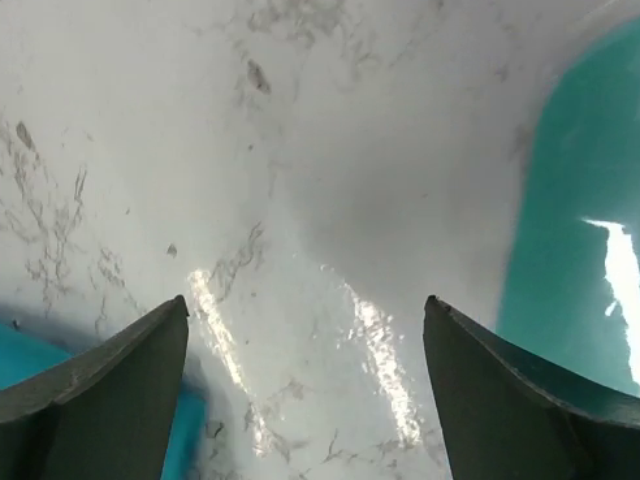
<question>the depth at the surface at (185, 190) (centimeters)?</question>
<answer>20.4 centimeters</answer>
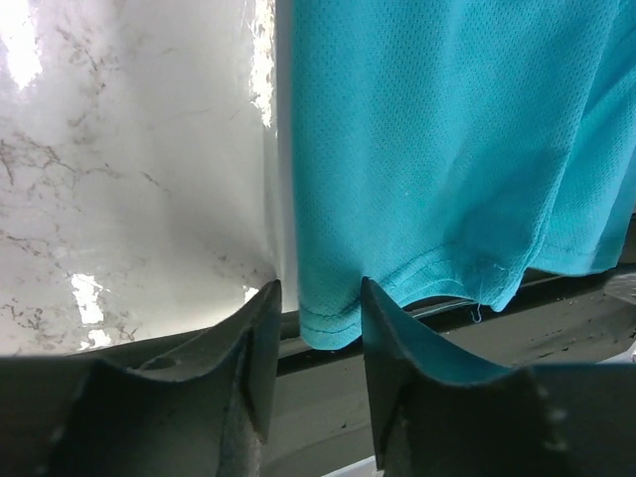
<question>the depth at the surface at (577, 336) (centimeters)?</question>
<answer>31.9 centimeters</answer>
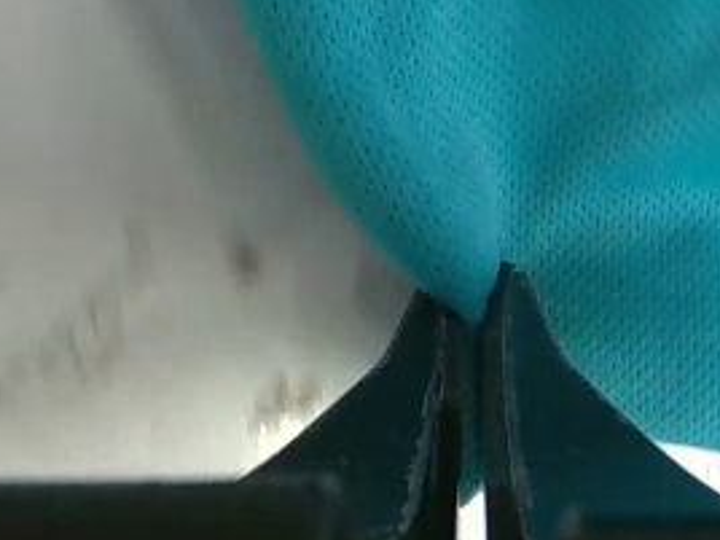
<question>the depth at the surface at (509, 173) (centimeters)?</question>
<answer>13.4 centimeters</answer>
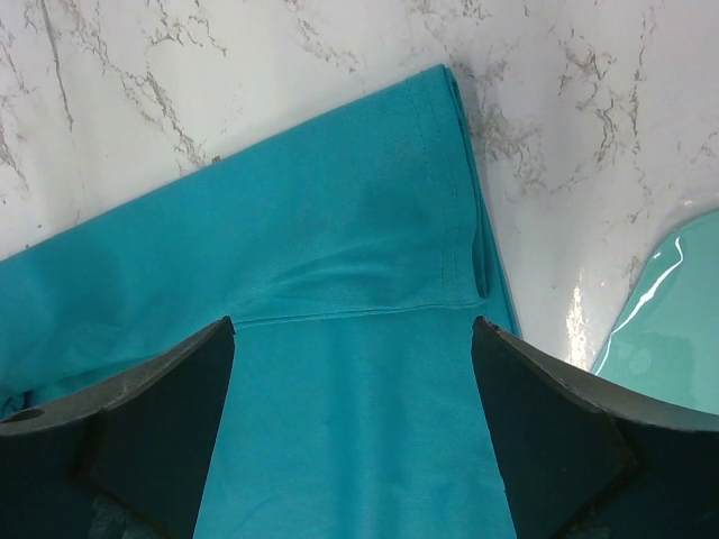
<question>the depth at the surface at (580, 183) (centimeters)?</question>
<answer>18.8 centimeters</answer>
